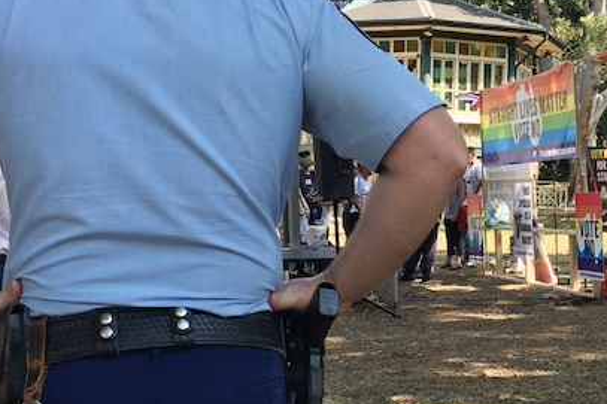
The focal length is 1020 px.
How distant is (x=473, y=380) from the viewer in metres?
7.42

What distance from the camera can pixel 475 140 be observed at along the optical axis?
1103 inches

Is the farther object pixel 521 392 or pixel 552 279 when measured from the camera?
pixel 552 279

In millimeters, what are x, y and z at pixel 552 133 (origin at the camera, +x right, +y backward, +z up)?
(2899, -11856, 798)

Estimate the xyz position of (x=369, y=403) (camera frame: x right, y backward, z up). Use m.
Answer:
(0.44, -6.75, -1.33)

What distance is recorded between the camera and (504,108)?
1326 cm

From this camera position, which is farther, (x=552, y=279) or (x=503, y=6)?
(x=503, y=6)

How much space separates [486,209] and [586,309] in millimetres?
2928

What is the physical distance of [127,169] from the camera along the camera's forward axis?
157cm

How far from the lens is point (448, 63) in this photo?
25716mm

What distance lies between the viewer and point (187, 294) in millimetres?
1578

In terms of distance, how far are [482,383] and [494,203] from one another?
6.41 metres

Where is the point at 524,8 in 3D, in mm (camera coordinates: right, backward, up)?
(7123, -32897, 6254)

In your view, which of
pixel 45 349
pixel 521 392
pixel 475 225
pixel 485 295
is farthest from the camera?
pixel 475 225

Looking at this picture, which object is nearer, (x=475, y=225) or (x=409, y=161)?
(x=409, y=161)

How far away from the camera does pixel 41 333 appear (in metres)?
1.56

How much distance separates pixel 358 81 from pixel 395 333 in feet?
27.3

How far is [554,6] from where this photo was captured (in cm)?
3182

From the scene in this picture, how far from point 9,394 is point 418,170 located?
0.73 metres

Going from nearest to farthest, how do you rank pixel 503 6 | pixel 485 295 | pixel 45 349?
1. pixel 45 349
2. pixel 485 295
3. pixel 503 6

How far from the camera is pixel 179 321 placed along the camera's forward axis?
156 cm

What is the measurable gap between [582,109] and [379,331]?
56.0 ft

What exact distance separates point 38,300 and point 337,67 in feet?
1.99
